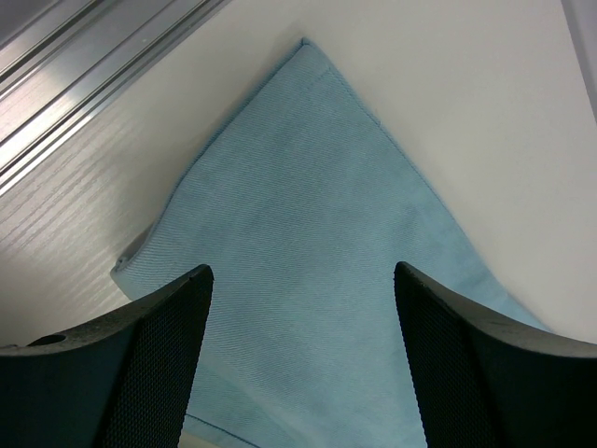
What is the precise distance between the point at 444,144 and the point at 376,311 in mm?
141

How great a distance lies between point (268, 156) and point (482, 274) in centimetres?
22.6

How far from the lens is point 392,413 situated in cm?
32.7

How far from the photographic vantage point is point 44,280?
197mm

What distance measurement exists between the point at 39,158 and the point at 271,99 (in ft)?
0.419

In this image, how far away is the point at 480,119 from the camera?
29.2 cm

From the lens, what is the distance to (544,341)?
72mm

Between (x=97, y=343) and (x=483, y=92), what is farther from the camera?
(x=483, y=92)

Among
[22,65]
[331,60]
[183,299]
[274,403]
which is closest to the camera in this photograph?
[183,299]

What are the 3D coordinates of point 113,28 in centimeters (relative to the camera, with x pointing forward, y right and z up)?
(19.5, -10.2, 10.6)

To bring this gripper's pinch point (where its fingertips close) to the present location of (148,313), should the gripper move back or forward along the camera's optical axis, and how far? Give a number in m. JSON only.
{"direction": "back", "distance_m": 0.056}

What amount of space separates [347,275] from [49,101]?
209 millimetres

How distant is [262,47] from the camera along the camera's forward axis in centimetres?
21.4

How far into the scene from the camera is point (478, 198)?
0.311 metres

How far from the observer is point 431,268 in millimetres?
299

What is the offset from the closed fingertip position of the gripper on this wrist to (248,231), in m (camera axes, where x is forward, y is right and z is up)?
(0.081, -0.033, 0.015)

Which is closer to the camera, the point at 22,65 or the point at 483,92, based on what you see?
the point at 22,65

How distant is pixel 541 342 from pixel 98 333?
3.62 inches

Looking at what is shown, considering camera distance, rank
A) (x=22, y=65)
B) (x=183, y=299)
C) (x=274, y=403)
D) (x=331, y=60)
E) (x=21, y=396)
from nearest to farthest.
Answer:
(x=21, y=396) < (x=183, y=299) < (x=22, y=65) < (x=331, y=60) < (x=274, y=403)

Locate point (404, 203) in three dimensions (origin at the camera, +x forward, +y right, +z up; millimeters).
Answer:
(273, 75, 16)

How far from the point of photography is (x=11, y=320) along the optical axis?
0.644ft

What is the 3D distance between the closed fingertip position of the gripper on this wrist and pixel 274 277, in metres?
0.098

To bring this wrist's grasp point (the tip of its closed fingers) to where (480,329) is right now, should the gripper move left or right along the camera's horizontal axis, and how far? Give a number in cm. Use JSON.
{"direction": "right", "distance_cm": 4.1}

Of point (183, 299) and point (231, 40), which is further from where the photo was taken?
point (231, 40)

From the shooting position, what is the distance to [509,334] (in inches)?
3.03

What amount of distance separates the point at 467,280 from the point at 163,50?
0.954 feet

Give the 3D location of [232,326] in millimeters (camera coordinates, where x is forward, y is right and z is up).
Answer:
(236, -46, -65)
